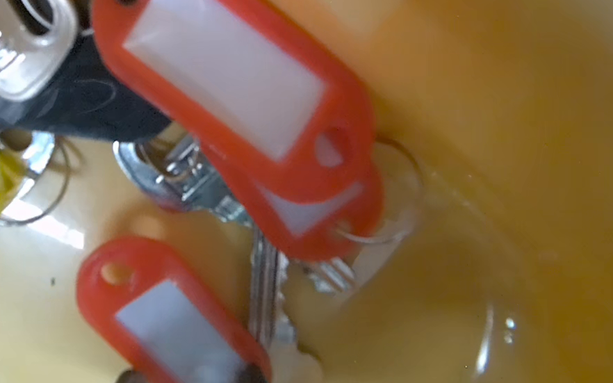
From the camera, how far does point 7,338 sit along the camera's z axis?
94 mm

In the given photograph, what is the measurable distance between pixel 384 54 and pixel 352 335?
0.178 feet

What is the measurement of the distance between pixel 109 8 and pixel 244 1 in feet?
0.072

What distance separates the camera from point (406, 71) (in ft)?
0.302

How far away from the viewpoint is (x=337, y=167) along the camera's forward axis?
0.272 feet

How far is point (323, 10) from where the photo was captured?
0.278ft

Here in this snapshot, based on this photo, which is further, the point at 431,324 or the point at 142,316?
the point at 431,324

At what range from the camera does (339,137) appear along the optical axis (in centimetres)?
8.2

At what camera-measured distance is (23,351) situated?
0.096 meters

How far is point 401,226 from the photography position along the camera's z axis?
0.327ft

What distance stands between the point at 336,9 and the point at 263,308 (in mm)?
56

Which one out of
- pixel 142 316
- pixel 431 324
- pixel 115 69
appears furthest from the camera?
pixel 431 324

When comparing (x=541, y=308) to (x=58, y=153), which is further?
(x=541, y=308)

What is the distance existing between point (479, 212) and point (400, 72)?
32 millimetres

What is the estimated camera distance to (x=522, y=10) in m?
0.092

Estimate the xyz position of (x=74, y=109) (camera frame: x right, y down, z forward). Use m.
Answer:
(-0.039, -0.013, 0.072)

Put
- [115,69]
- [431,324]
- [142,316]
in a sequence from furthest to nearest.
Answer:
[431,324] > [142,316] > [115,69]

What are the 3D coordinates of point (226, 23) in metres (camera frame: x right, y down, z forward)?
(-0.013, -0.025, 0.072)

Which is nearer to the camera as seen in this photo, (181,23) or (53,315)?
(181,23)

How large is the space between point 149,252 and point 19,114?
0.112 ft

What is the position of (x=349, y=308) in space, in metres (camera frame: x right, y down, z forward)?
(0.007, 0.021, 0.105)

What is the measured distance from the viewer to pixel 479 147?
10.1 cm
